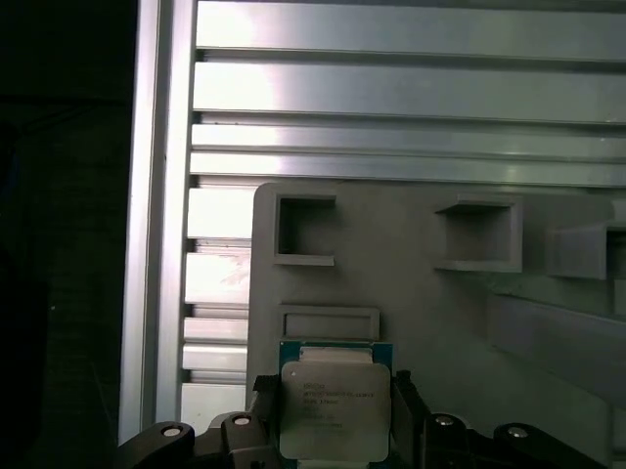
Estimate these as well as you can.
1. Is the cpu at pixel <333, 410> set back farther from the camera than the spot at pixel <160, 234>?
No
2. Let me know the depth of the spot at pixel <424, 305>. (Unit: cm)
About 23.0 cm
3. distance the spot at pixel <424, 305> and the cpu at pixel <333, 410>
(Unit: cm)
About 10.4 cm
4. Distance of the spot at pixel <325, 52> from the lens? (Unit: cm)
About 24.3 cm
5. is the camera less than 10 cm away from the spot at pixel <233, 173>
No
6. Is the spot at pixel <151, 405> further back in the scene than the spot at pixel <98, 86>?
No
